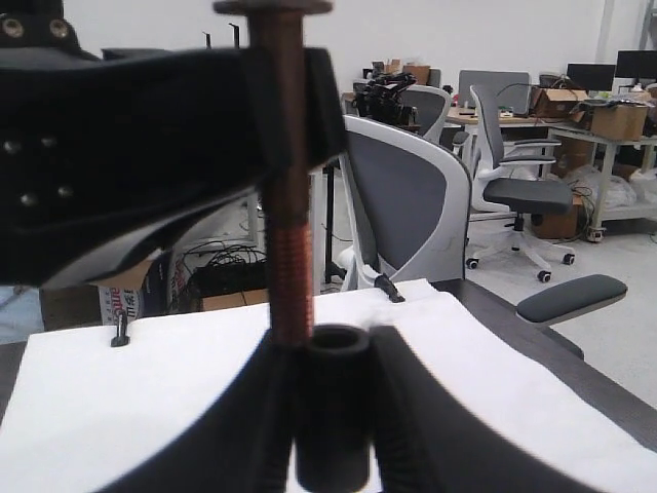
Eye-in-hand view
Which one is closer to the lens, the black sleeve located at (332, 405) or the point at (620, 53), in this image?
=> black sleeve located at (332, 405)
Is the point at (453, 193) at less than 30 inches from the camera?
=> No.
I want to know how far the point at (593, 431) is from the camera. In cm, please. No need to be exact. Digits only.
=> 52
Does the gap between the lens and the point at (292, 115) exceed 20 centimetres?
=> No.
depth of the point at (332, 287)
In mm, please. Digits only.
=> 2530
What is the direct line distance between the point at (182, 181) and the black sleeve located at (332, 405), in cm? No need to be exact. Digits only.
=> 5
